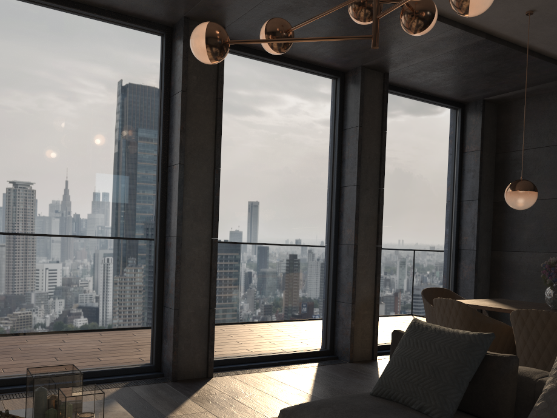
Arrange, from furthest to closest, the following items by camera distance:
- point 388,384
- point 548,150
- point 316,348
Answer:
1. point 548,150
2. point 316,348
3. point 388,384

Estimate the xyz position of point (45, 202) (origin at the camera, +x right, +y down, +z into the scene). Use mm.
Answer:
(-1804, -51, 4147)

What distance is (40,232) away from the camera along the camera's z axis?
4115 millimetres

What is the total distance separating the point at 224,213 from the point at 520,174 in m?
3.69

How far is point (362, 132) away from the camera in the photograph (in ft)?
18.3

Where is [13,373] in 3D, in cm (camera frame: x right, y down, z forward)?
(-202, 125, 395)

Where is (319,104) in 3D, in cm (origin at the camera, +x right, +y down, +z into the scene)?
(42, -107, 563)

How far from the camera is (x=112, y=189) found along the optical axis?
4.44 metres

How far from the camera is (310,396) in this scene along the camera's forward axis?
405 cm

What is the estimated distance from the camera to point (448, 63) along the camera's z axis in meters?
5.41

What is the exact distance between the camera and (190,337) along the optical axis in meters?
4.46

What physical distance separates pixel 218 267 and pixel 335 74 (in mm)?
2369

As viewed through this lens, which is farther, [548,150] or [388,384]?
[548,150]

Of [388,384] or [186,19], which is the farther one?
[186,19]

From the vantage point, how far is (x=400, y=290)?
6.17 m

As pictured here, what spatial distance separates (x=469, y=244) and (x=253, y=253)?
2928 millimetres

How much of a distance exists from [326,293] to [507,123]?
315 centimetres

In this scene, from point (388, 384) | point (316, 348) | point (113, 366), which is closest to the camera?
point (388, 384)

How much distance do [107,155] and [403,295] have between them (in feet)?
12.0

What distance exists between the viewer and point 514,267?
20.9 ft

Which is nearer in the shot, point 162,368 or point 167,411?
point 167,411

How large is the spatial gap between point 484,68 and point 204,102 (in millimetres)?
2877

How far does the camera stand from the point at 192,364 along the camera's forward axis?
175 inches
